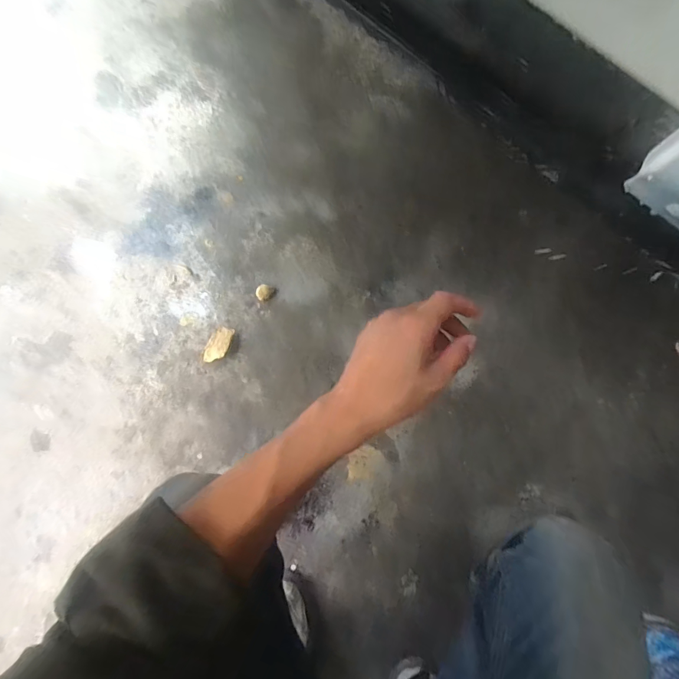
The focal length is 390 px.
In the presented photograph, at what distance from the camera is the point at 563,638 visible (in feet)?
1.203

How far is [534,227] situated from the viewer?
2.345 feet

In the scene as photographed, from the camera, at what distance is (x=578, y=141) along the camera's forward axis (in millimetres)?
384

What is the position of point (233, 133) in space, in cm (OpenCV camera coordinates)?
(-20.8, -40.5, 73.6)

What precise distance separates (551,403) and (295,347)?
0.457 m

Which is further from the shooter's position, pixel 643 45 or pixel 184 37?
pixel 184 37

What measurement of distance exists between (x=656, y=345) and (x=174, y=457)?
856mm

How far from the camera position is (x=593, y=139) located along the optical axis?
1.231ft

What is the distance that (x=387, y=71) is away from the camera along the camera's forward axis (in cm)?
75.6

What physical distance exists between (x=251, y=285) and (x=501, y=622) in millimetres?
578

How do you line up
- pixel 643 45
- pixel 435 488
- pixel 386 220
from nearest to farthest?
pixel 643 45 → pixel 435 488 → pixel 386 220

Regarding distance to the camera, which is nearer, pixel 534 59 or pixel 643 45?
pixel 643 45

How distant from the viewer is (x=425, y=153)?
2.413 feet

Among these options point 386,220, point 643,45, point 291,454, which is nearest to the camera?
point 291,454

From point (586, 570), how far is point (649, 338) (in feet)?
1.642

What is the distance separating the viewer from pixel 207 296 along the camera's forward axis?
0.693 meters

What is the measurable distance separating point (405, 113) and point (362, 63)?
0.141 meters

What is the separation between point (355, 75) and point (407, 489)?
78.6 cm

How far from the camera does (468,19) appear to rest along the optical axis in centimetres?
38.2

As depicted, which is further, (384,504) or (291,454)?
(384,504)

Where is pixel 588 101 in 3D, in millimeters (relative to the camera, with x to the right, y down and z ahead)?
(239, -230, 360)

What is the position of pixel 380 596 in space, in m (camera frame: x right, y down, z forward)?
(0.065, 0.400, 0.641)

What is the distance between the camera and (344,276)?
710 millimetres
